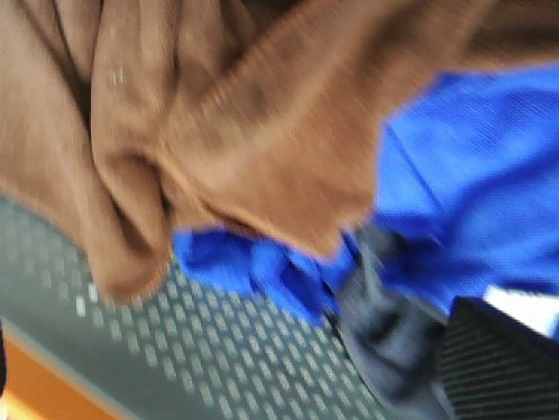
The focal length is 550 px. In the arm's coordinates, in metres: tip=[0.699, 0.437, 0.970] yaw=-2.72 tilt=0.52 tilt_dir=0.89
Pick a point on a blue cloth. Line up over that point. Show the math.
Blue cloth: pixel (495, 194)
Going straight down, the gripper lands at: (366, 119)
Error right in the picture ≈ 0.053 m
Error up in the picture ≈ -0.035 m
Picture right, in the arm's axes = (cos(yaw), sin(yaw)) = (cos(-2.72), sin(-2.72)) = (-0.912, -0.409)
Picture up, in the arm's axes = (-sin(yaw), cos(yaw)) = (0.409, -0.912)
Move = error right × picture right + error up × picture up = 0.053 × (-0.912, -0.409) + (-0.035) × (0.409, -0.912) = (-0.063, 0.010) m
Target = tip + move = (0.699, 0.437) + (-0.063, 0.010) = (0.636, 0.447) m
Distance to move = √((-0.063)² + 0.010²) = 0.064 m
Lined up to begin with (within 0.02 m)? 0.064 ≥ 0.02, so no
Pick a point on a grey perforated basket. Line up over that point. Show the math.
Grey perforated basket: pixel (237, 353)
Going straight down, the gripper lands at: (366, 119)
Error right in the picture ≈ -0.039 m
Error up in the picture ≈ -0.134 m
Picture right, in the arm's axes = (cos(yaw), sin(yaw)) = (cos(-2.72), sin(-2.72)) = (-0.912, -0.409)
Picture up, in the arm's axes = (-sin(yaw), cos(yaw)) = (0.409, -0.912)
Move = error right × picture right + error up × picture up = -0.039 × (-0.912, -0.409) + (-0.134) × (0.409, -0.912) = (-0.019, 0.138) m
Target = tip + move = (0.699, 0.437) + (-0.019, 0.138) = (0.680, 0.575) m
Distance to move = √((-0.019)² + 0.138²) = 0.139 m
Lined up to begin with (within 0.02 m)? 0.139 ≥ 0.02, so no
